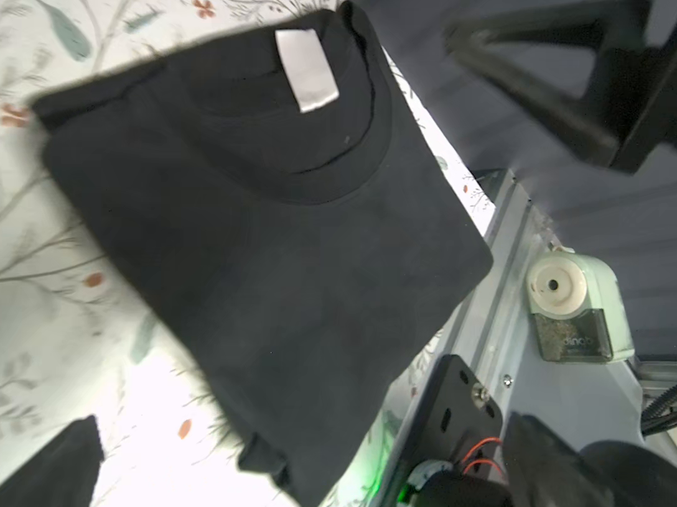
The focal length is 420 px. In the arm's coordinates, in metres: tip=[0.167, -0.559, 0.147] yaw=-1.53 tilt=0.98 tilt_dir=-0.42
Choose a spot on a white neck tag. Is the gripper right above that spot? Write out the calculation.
White neck tag: at (302, 55)
Going straight down, the gripper lands at: (144, 412)
Error right in the image ≈ 0.062 m
Error up in the image ≈ 0.186 m
Image right, in the arm's axes = (cos(yaw), sin(yaw)) = (cos(-1.53), sin(-1.53)) = (0.041, -0.999)
Image up, in the arm's axes = (-sin(yaw), cos(yaw)) = (0.999, 0.041)
Move = error right × image right + error up × image up = 0.062 × (0.041, -0.999) + 0.186 × (0.999, 0.041) = (0.188, -0.054) m
Goal = tip + move = (0.167, -0.559) + (0.188, -0.054) = (0.355, -0.613) m
Length of the move = √(0.188² + (-0.054)²) = 0.196 m
Lined up (within 0.02 m)? 0.196 ≥ 0.02, so no
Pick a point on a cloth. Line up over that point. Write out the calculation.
Cloth: at (290, 234)
Going straight down, the gripper lands at: (144, 412)
Error right in the image ≈ 0.058 m
Error up in the image ≈ 0.080 m
Image right, in the arm's axes = (cos(yaw), sin(yaw)) = (cos(-1.53), sin(-1.53)) = (0.041, -0.999)
Image up, in the arm's axes = (-sin(yaw), cos(yaw)) = (0.999, 0.041)
Move = error right × image right + error up × image up = 0.058 × (0.041, -0.999) + 0.080 × (0.999, 0.041) = (0.082, -0.055) m
Goal = tip + move = (0.167, -0.559) + (0.082, -0.055) = (0.249, -0.614) m
Length of the move = √(0.082² + (-0.055)²) = 0.099 m
Lined up to begin with (within 0.02 m)? 0.099 ≥ 0.02, so no
